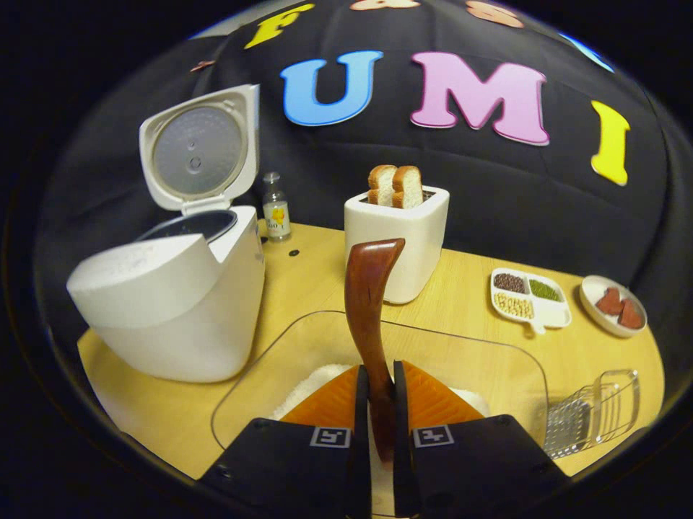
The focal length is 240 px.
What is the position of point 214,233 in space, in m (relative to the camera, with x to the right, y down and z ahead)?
(-0.175, -0.038, 0.270)

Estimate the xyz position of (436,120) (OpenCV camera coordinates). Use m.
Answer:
(0.205, -0.394, 0.447)

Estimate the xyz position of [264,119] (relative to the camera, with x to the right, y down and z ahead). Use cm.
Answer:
(-28.6, -51.1, 59.1)

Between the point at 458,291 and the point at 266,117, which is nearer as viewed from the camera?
the point at 458,291

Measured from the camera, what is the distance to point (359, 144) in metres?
0.559

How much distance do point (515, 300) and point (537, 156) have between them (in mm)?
421

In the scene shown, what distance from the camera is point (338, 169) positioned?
24.33 inches

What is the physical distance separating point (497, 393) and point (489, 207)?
500 millimetres

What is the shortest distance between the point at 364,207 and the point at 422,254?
0.111m

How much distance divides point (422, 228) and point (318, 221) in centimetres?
49.3

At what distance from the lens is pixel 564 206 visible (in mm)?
395

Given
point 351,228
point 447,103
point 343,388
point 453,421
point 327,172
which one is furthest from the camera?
point 327,172

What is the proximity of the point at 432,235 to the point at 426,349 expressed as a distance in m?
0.189

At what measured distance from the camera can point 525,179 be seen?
0.419 m

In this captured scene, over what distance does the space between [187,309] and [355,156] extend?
0.578 m

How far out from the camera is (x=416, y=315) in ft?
1.095

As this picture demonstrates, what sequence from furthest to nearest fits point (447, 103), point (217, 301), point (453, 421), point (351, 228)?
point (447, 103)
point (351, 228)
point (217, 301)
point (453, 421)

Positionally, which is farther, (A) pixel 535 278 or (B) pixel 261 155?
(B) pixel 261 155

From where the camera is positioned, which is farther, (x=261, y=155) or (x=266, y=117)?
(x=261, y=155)

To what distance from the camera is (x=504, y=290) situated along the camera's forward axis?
34.2 cm

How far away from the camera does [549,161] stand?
0.362 metres

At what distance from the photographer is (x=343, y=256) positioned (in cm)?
51.6

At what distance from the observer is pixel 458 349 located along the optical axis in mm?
256
